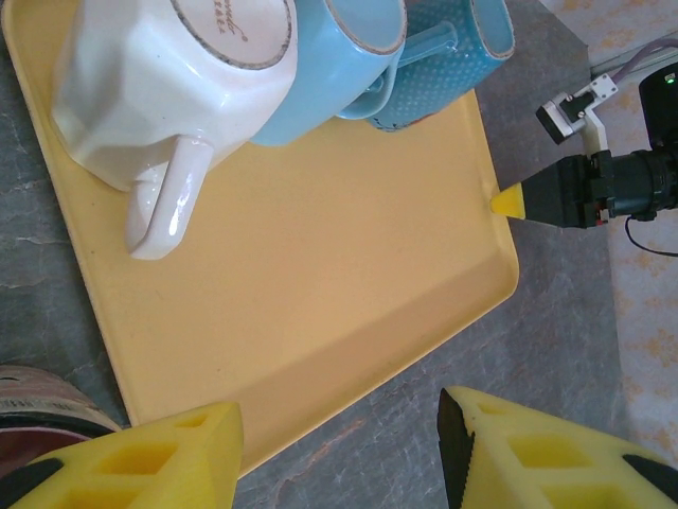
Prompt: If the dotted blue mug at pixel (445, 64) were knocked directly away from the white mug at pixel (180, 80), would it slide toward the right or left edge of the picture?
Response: right

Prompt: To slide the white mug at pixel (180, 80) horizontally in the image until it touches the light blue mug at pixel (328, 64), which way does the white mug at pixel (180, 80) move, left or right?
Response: right

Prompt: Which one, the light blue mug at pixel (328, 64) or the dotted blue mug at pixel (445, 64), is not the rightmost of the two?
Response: the light blue mug

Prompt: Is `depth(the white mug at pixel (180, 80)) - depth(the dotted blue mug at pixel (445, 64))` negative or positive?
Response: negative

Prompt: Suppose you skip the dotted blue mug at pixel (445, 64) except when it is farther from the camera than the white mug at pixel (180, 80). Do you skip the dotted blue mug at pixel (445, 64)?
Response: no

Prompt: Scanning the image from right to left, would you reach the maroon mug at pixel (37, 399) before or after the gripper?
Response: after

